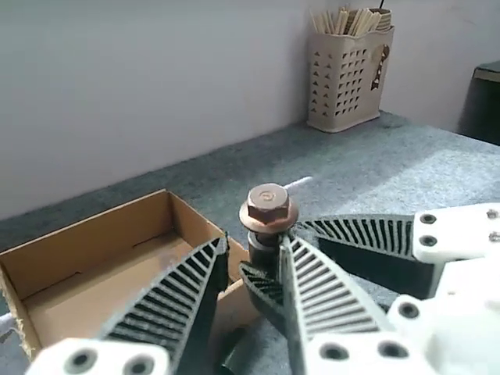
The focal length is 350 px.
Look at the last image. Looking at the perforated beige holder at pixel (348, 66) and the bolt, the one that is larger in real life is the perforated beige holder.
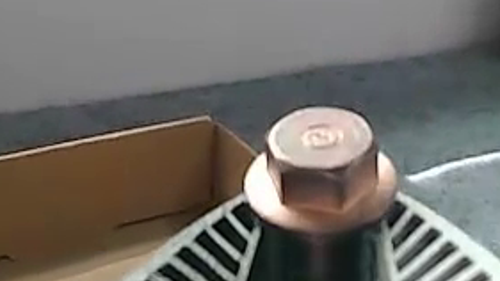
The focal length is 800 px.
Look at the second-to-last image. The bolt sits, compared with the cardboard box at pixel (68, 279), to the right in the photo.
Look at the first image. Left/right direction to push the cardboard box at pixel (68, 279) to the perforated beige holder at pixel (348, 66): right.
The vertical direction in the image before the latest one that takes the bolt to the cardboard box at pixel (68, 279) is down.
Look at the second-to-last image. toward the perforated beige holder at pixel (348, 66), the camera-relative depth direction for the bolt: farther
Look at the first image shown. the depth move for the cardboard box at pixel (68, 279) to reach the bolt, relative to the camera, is closer
